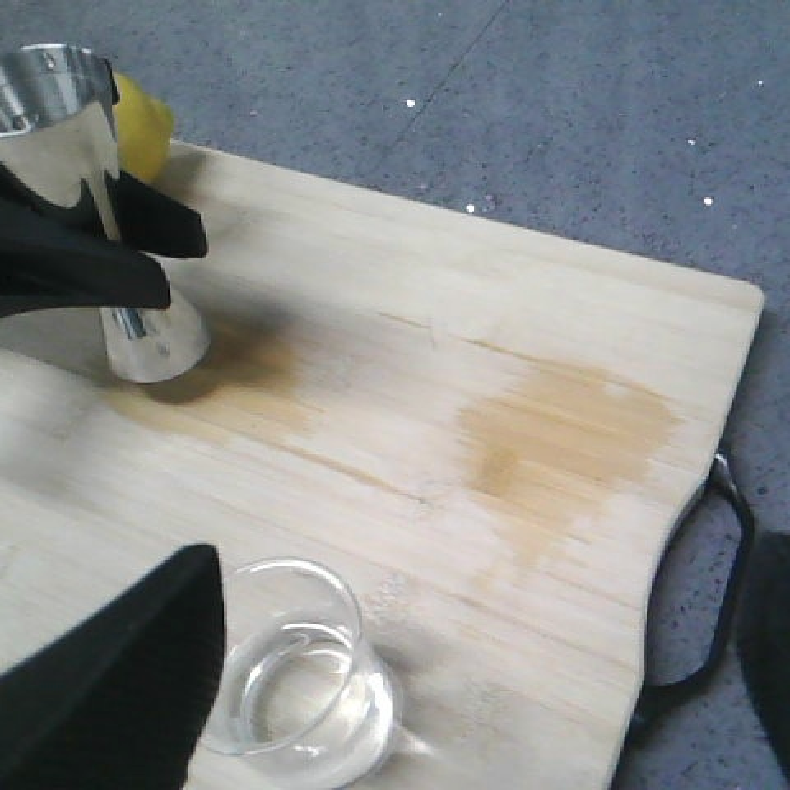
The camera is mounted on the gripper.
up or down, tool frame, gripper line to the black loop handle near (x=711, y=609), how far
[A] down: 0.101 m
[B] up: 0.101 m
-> A
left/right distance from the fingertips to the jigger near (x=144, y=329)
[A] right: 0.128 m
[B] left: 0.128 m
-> B
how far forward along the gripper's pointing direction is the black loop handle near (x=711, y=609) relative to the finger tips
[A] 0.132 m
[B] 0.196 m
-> A
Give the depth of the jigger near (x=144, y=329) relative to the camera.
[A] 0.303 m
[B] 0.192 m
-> A
